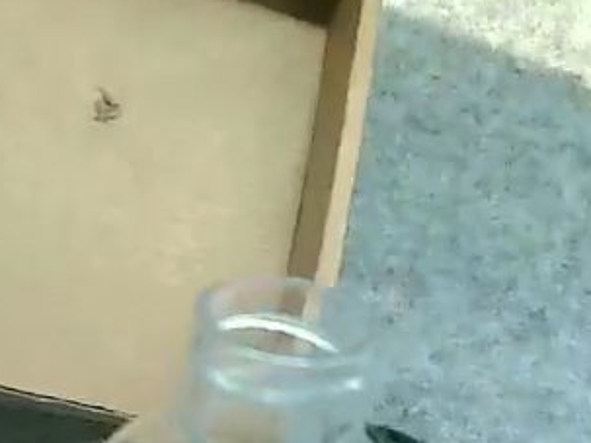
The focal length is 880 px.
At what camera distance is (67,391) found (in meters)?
0.232

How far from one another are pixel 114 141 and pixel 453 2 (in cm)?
12.6

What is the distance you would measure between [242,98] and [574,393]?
0.134 metres

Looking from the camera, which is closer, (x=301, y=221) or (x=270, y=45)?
(x=301, y=221)

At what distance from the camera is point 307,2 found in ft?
0.955

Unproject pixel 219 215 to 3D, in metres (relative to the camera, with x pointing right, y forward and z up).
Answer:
(-0.022, 0.259, 0.002)

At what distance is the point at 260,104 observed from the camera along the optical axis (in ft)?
0.904

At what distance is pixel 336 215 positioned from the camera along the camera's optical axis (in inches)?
8.67

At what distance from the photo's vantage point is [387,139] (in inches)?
11.07

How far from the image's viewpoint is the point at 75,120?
0.861 ft

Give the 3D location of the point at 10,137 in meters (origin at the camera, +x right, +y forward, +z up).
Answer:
(-0.083, 0.257, 0.024)

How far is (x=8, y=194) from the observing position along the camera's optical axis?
0.250m

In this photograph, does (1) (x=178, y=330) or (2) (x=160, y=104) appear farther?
(2) (x=160, y=104)

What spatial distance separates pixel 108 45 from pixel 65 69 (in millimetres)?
15

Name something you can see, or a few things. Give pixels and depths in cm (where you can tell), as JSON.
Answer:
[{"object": "clear bottle", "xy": [258, 375]}, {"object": "cardboard box", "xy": [346, 84], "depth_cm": 24.1}]

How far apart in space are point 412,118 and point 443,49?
29 millimetres

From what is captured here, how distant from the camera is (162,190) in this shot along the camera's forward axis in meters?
0.259
